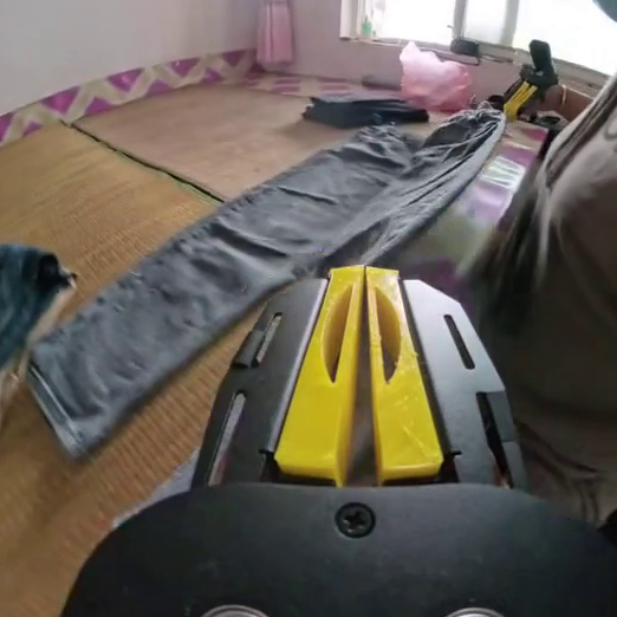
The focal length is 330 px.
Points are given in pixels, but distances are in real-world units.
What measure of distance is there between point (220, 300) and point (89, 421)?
0.301 metres

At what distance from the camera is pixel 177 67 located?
8.112 ft

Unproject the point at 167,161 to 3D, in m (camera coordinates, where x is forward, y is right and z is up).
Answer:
(1.145, -0.556, 0.536)

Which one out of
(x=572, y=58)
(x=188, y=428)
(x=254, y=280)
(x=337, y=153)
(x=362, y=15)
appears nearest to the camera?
(x=188, y=428)

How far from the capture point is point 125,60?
6.863ft

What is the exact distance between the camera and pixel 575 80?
5.175 ft

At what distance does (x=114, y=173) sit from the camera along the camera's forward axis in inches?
42.85

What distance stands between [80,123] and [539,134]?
3079 mm

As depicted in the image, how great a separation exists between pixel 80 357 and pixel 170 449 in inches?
9.41

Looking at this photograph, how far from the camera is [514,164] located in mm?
1117

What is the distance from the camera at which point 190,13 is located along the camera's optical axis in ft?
7.214

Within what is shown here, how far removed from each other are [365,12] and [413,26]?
18.81 inches

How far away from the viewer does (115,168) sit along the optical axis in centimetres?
112.3

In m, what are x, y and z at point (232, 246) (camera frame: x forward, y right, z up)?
(0.720, -0.169, 0.132)

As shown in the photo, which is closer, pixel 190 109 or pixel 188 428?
pixel 188 428

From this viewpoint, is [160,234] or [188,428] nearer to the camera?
[188,428]

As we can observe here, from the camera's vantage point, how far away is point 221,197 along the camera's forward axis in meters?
0.902

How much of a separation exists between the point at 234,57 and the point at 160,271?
329.3 centimetres

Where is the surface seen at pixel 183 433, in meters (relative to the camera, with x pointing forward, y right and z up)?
(0.428, -0.171, -0.169)

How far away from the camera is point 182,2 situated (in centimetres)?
207.9

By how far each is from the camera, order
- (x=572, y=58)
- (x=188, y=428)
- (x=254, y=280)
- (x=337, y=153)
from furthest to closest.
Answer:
1. (x=572, y=58)
2. (x=337, y=153)
3. (x=254, y=280)
4. (x=188, y=428)

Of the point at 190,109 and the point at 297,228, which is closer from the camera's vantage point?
the point at 297,228

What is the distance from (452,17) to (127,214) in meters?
2.953
